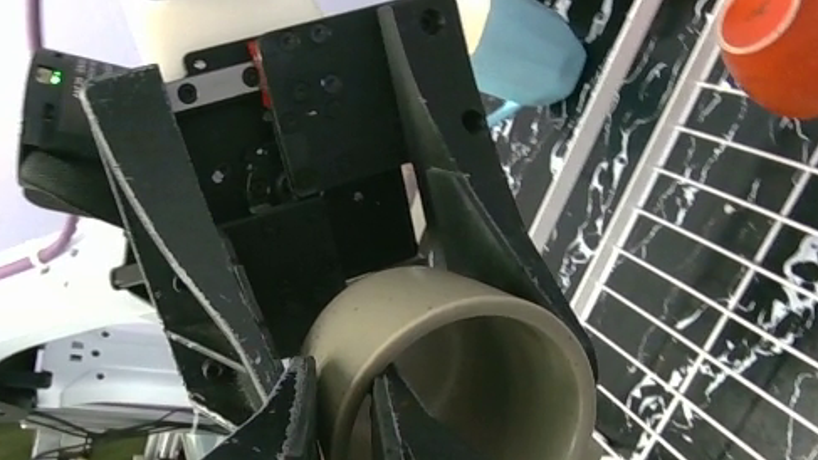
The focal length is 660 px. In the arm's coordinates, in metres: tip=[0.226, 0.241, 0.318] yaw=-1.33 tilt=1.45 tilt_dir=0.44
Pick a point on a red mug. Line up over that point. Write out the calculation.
Red mug: at (802, 36)
Where the gripper would land: (527, 404)
Gap right in the picture ≈ 0.046 m
Gap up in the picture ≈ 0.173 m
Picture right, in the arm's axes = (cos(yaw), sin(yaw)) = (cos(-1.33), sin(-1.33)) = (0.238, -0.971)
Picture up, in the arm's axes = (-sin(yaw), cos(yaw)) = (0.971, 0.238)
Move = gap right * picture right + gap up * picture up = 0.046 * (0.238, -0.971) + 0.173 * (0.971, 0.238) = (0.179, -0.003) m
Target = tip + move = (0.226, 0.241) + (0.179, -0.003) = (0.405, 0.238) m
Length of the move = sqrt(0.179^2 + (-0.003)^2) = 0.179 m
Lined up to begin with (within 0.02 m)? 0.179 >= 0.02, so no
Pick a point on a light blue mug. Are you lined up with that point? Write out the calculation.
Light blue mug: at (524, 36)
Where the gripper would land: (527, 404)
Gap right in the picture ≈ -0.114 m
Gap up in the picture ≈ 0.333 m
Picture right, in the arm's axes = (cos(yaw), sin(yaw)) = (cos(-1.33), sin(-1.33)) = (0.238, -0.971)
Picture up, in the arm's axes = (-sin(yaw), cos(yaw)) = (0.971, 0.238)
Move = gap right * picture right + gap up * picture up = -0.114 * (0.238, -0.971) + 0.333 * (0.971, 0.238) = (0.296, 0.190) m
Target = tip + move = (0.226, 0.241) + (0.296, 0.190) = (0.522, 0.431) m
Length of the move = sqrt(0.296^2 + 0.190^2) = 0.352 m
Lined up (within 0.02 m)? 0.352 >= 0.02, so no
